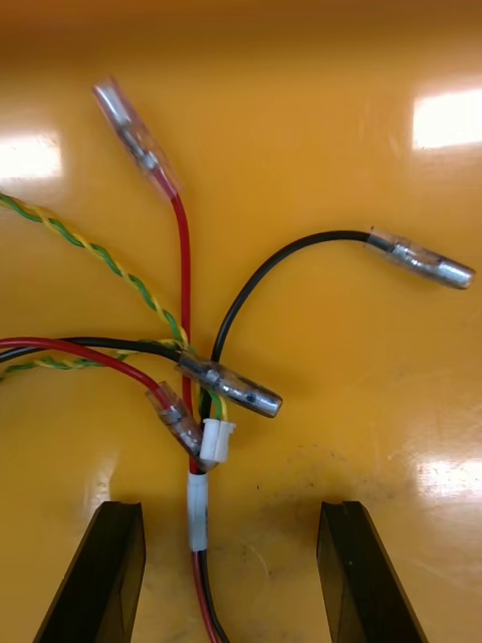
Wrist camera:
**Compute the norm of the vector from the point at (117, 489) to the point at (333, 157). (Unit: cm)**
9 cm.

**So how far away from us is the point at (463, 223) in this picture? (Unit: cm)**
8 cm.

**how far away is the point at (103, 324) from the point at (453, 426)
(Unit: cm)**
8 cm.

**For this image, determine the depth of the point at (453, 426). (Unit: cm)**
9 cm.

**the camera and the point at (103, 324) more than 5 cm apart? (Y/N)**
Y.

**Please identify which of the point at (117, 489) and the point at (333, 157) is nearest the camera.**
The point at (333, 157).

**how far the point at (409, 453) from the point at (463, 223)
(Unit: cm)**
5 cm.

